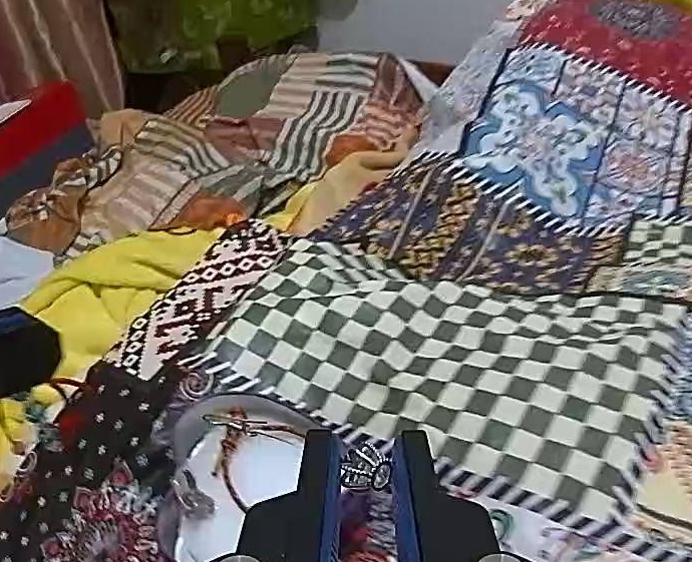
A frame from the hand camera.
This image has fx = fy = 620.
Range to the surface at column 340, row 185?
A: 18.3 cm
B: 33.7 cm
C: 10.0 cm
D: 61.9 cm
D

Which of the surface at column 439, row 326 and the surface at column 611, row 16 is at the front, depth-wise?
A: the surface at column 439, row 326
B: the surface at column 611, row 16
A

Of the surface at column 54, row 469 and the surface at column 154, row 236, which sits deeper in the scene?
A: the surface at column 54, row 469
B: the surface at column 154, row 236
B

